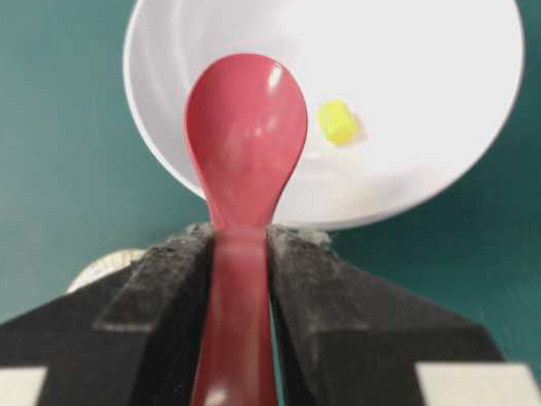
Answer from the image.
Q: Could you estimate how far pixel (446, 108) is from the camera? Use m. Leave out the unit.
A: 0.283
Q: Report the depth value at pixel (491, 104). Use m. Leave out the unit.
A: 0.250
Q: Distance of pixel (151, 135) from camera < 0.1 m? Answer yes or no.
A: no
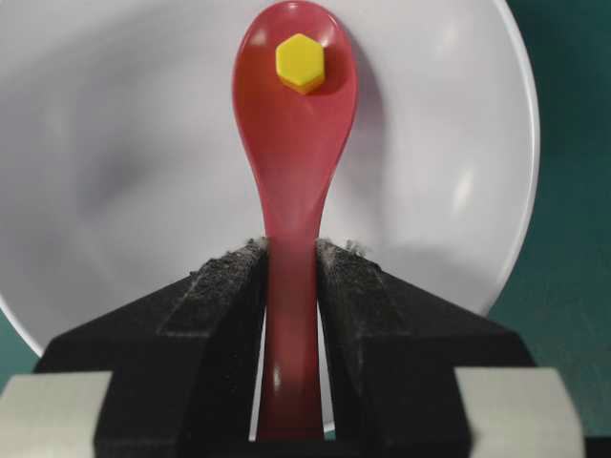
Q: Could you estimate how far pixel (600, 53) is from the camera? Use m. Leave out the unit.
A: 0.219
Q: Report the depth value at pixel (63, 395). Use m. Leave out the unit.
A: 0.076
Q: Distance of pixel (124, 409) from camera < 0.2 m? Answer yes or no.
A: yes
